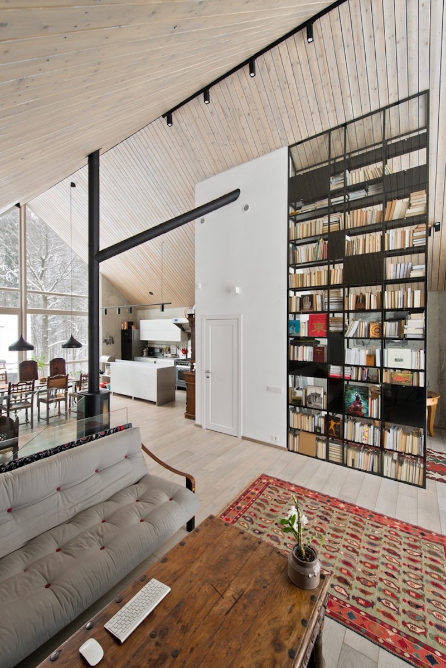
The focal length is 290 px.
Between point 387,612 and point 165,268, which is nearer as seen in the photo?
point 387,612

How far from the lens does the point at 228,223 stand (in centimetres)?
499

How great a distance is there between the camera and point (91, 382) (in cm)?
446

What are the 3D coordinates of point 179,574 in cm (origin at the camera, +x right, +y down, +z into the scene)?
(-23, 130, 154)

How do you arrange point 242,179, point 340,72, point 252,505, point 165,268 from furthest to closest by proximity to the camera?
point 165,268
point 242,179
point 340,72
point 252,505

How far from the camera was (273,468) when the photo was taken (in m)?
3.77

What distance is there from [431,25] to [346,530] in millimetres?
5066

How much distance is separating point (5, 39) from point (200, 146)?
454 centimetres

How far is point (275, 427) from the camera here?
4.45m

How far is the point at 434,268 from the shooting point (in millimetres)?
4789

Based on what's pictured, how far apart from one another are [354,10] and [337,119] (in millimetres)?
990

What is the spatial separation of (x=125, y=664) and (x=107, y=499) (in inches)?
55.5

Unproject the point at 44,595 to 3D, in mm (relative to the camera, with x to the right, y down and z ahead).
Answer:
(-928, 1361, 1486)

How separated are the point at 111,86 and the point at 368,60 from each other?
10.1ft

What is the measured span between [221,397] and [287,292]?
2157mm

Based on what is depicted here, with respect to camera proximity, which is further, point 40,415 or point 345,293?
point 40,415

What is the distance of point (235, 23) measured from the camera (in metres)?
2.32

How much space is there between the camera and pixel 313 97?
12.4 ft

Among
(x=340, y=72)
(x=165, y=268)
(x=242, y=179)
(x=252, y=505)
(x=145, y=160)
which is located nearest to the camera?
(x=252, y=505)

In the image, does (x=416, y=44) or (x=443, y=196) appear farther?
(x=443, y=196)

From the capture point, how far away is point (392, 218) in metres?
3.57

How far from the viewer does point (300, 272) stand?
14.3 feet

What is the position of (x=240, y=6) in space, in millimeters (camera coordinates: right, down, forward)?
(124, -2391, 2090)
